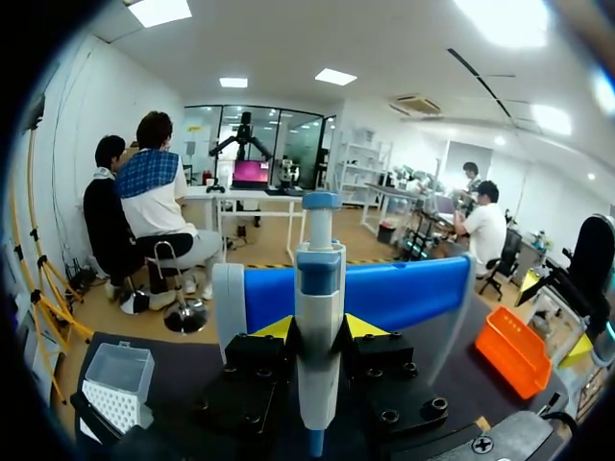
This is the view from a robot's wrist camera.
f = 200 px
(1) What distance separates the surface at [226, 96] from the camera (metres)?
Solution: 3.98 m
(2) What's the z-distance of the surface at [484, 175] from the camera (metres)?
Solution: 3.77 m
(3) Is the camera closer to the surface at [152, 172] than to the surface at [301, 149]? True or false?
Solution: true
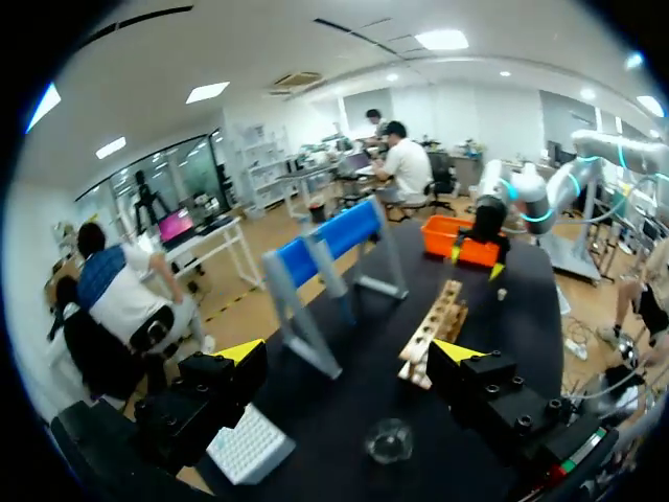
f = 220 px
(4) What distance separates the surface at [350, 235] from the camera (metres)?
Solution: 0.44 m
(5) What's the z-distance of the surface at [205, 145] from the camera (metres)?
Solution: 4.26 m
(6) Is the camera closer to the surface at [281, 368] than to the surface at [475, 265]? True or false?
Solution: true
